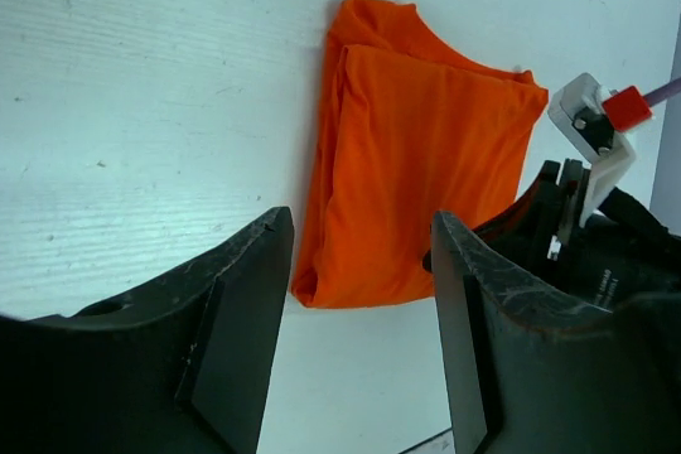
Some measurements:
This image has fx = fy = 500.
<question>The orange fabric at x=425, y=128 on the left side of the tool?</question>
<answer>No.</answer>
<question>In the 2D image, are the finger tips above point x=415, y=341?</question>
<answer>Yes.</answer>
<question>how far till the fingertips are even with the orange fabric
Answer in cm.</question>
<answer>It's 17.7 cm.</answer>
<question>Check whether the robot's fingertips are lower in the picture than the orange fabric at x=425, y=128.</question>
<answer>Yes.</answer>
